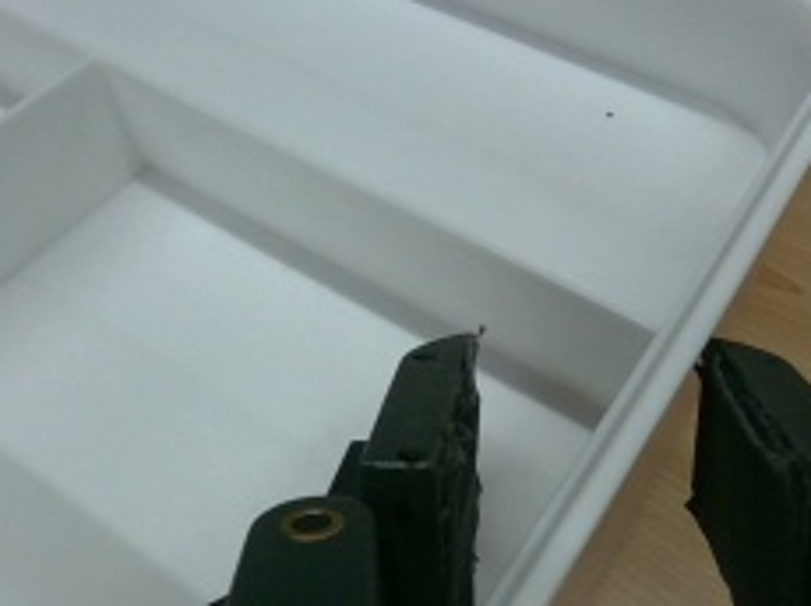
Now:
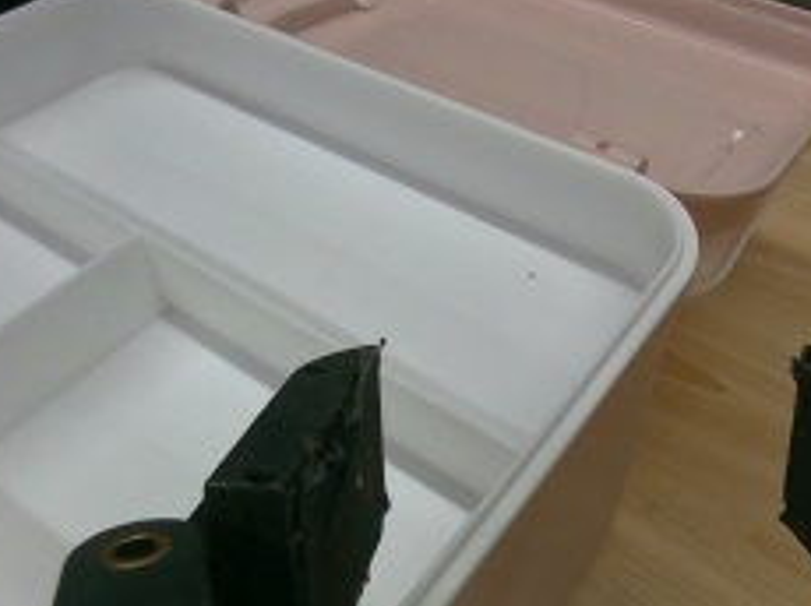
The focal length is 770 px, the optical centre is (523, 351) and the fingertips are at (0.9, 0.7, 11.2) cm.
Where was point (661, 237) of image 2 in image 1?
[802, 55]
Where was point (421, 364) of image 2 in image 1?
[490, 237]
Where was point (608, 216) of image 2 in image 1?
[721, 33]
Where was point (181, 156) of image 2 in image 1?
out of view
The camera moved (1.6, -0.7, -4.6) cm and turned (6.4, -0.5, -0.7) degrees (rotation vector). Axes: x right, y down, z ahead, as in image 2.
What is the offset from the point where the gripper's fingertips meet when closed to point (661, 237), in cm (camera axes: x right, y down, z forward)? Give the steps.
In image 1: (802, 55)
Lens distortion: small
Corrected for the turn = (802, 55) rotated by (-6.4, 0.5, 0.7) degrees = (803, 153)
Shift in x = 803 - 661 = 142 px
Pixels from centre = 803 - 523 = 280 px
Depth = (focal length * move right - pixels from centre * move ahead) / shift = (770 * 1.6 - 280 * (-4.6)) / 142 = (1232 - (-1288)) / 142 = 2520 / 142 = 17.7 cm
Right of the camera = (x - centre x) * depth / focal length = (661 - 523) * 17.7 / 770 = 3.2 cm
Down from the camera = (y - centre y) * depth / focal length = (237 - 351) * 17.7 / 770 = -2.6 cm
Offset = (right, down, depth) - fingertips = (3.2, -2.6, 17.7) - (0.9, 0.7, 11.2) = (2.3, -3.3, 6.5) cm
If I closed now, would that point be between the fingertips? no
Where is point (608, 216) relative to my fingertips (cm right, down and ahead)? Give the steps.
In image 1: (721, 33)
Lens distortion: small
Corrected for the turn = (721, 33) rotated by (-6.4, 0.5, 0.7) degrees = (724, 131)
Shift in x = 724 - 608 = 116 px
Pixels from centre = 724 - 523 = 201 px
Depth = (focal length * move right - pixels from centre * move ahead) / shift = (770 * 1.6 - 201 * (-4.6)) / 116 = (1232 - (-924.6)) / 116 = 2156.6 / 116 = 18.6 cm
Right of the camera = (x - centre x) * depth / focal length = (608 - 523) * 18.6 / 770 = 2.1 cm
Down from the camera = (y - centre y) * depth / focal length = (216 - 351) * 18.6 / 770 = -3.3 cm
Offset = (right, down, depth) - fingertips = (2.1, -3.3, 18.6) - (0.9, 0.7, 11.2) = (1.2, -4.0, 7.4) cm
If I closed now, would that point be between the fingertips? no
